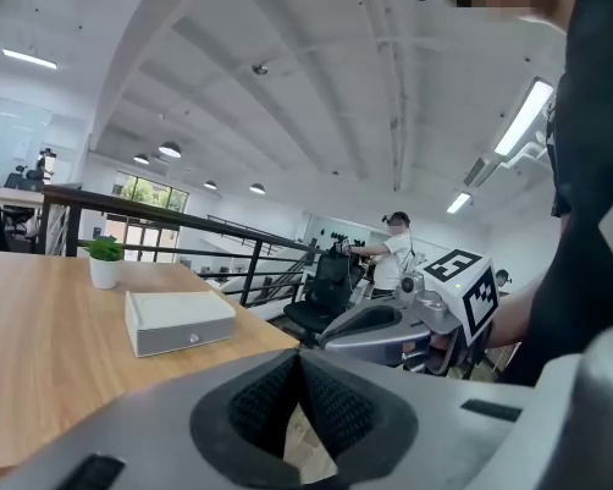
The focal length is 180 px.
The spot at pixel <282, 160> sits 5.6 metres from the camera.
Seen from the camera, the spot at pixel <265, 182> lies at a depth of 6.4 metres.
In this image, the depth of the spot at pixel <336, 160> is roughly 5.0 metres.
The range from the camera to the spot at pixel <184, 291> is 0.6 metres.
From the camera's viewpoint, the farther of the spot at pixel <398, 170> and the spot at pixel <369, 378> is the spot at pixel <398, 170>.
The real-world distance between the spot at pixel <265, 182> and the spot at pixel <315, 370> is approximately 6.8 metres.
Straight-line distance, the spot at pixel <369, 378> to the spot at pixel <282, 160>: 6.2 metres.
